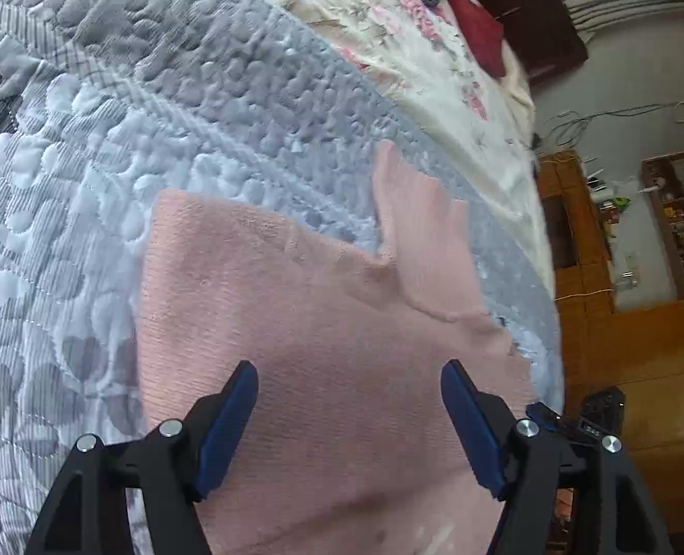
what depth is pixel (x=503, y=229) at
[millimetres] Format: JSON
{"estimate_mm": 480}
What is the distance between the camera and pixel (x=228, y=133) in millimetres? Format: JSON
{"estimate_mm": 171}
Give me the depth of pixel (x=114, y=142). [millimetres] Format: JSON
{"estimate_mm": 115}
